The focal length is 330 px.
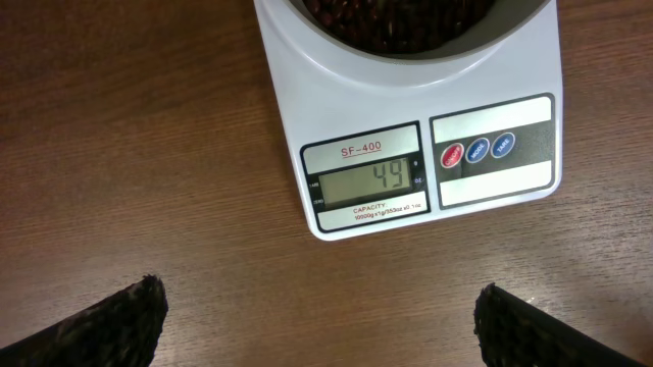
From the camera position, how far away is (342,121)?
0.18 m

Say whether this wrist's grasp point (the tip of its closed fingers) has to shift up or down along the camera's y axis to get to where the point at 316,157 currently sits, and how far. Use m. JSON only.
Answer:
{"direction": "up", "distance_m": 0.049}

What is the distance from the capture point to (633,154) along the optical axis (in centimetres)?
20.5

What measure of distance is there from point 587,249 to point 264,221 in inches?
8.41

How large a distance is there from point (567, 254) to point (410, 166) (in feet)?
0.42

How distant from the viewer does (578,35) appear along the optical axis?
0.633ft

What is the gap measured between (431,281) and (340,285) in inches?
2.42

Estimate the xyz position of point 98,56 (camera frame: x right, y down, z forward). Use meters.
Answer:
(-0.141, -0.079, 0.202)

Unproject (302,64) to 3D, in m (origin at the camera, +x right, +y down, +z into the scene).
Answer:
(-0.013, -0.063, 0.175)

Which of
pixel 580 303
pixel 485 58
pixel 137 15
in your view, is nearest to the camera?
pixel 485 58

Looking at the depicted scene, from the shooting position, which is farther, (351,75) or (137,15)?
(137,15)

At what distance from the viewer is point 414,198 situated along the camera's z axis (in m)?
0.20

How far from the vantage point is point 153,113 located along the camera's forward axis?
0.21 meters

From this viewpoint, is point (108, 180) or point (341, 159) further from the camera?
point (108, 180)

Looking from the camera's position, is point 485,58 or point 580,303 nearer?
point 485,58

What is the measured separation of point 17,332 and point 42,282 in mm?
45

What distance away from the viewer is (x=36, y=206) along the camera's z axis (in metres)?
0.22

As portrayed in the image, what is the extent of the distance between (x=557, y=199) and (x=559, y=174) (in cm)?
2.7

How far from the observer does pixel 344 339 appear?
0.23 metres

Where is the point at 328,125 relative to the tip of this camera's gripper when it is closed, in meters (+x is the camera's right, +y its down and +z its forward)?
(0.001, -0.066, 0.088)

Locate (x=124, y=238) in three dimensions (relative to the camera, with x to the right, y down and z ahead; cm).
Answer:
(-13.7, 3.6, 22.3)

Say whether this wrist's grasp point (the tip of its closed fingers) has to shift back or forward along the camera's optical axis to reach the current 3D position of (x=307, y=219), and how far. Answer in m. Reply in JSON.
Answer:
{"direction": "forward", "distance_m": 0.105}

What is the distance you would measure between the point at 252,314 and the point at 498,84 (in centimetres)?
21.2

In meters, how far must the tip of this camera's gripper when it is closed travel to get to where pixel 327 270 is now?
0.13

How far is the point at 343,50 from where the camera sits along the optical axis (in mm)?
169

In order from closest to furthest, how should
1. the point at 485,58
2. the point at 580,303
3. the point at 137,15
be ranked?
the point at 485,58
the point at 137,15
the point at 580,303

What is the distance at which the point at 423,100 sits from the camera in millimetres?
180
